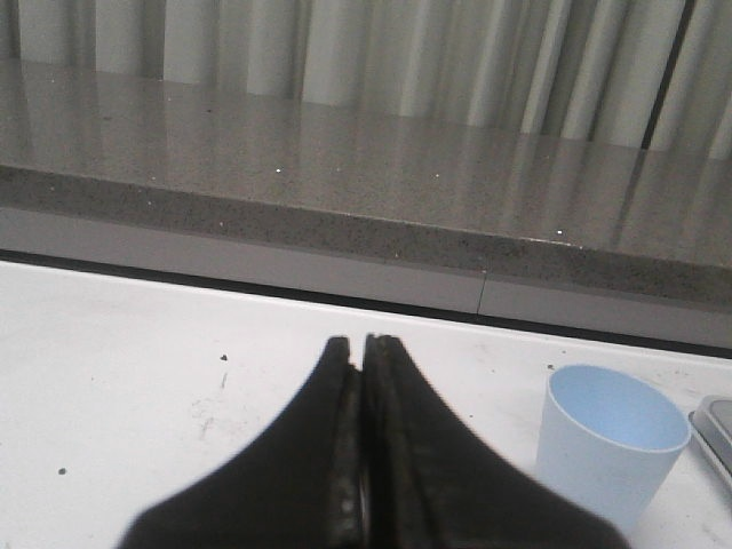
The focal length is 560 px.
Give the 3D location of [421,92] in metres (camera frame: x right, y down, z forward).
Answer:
(0.108, -0.312, 1.117)

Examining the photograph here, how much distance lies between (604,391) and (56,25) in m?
1.211

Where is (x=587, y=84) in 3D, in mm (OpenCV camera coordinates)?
(424, -318, 1088)

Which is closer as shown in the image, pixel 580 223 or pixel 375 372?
pixel 375 372

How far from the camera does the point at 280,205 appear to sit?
20.63 inches

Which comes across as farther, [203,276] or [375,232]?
[203,276]

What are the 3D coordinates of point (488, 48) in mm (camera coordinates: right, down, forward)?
(230, -378, 1065)

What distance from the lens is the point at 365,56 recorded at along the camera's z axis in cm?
113.2

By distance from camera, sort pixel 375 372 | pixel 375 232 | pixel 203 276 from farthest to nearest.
pixel 203 276 → pixel 375 232 → pixel 375 372

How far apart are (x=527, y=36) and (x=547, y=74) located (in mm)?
84

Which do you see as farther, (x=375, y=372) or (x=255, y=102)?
(x=255, y=102)

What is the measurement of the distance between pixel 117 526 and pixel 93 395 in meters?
0.120

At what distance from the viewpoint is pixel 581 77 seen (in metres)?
1.088

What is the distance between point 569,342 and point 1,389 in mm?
475

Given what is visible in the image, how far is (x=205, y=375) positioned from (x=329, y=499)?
38.9cm

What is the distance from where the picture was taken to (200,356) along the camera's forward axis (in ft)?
1.478

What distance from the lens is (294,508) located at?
6.0cm

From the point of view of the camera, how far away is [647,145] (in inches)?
44.61

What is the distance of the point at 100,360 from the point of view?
1.410 feet

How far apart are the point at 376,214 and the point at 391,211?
23 millimetres

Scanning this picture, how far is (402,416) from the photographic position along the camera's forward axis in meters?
0.084

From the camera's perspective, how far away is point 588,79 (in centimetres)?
108.5

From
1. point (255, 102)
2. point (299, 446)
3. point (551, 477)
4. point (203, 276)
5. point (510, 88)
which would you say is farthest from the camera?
point (510, 88)
